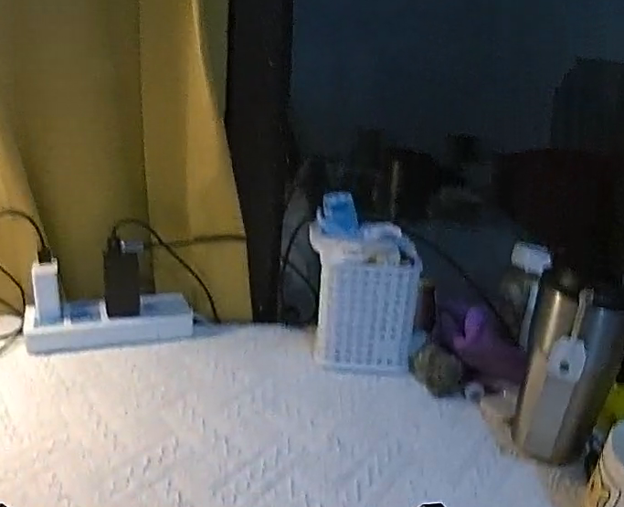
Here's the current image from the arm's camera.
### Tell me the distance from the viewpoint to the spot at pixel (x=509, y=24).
It's 0.631 m away.

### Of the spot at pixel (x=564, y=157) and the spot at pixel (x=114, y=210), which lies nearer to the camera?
The spot at pixel (x=114, y=210), by the look of it.

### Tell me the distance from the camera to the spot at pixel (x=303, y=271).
Depth: 0.634 m.

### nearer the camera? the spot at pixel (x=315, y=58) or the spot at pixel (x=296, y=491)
That would be the spot at pixel (x=296, y=491).

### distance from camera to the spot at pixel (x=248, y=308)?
Approximately 0.628 m.

